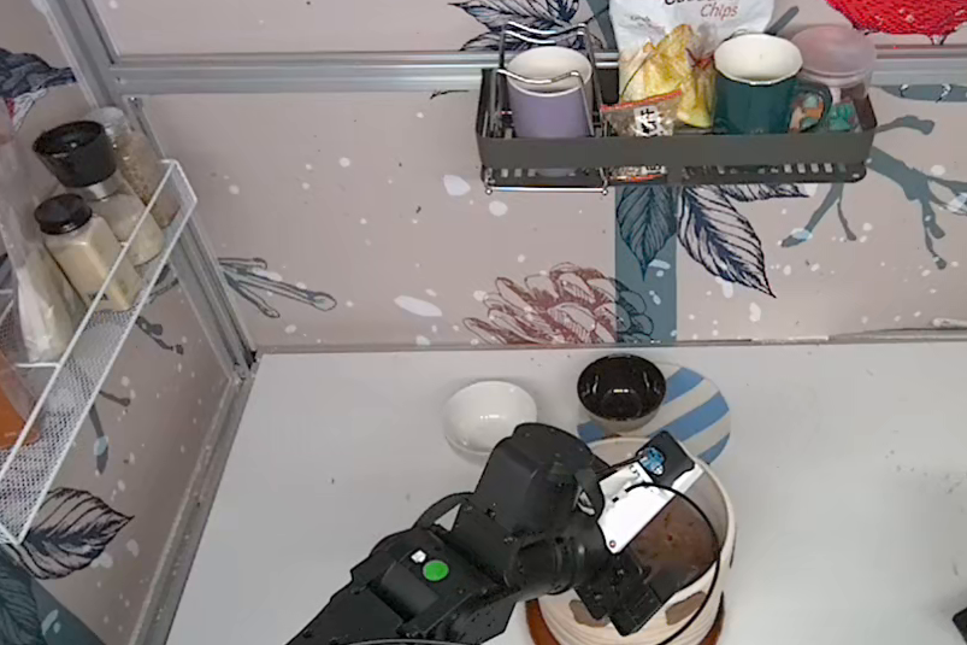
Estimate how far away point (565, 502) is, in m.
0.574
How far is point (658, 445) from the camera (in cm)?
63.0
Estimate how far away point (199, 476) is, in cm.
116.6
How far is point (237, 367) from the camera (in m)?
1.263
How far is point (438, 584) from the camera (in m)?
0.527
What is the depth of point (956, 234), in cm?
118.9
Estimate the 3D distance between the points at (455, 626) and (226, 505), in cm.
68.0
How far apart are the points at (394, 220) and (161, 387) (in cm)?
36.0
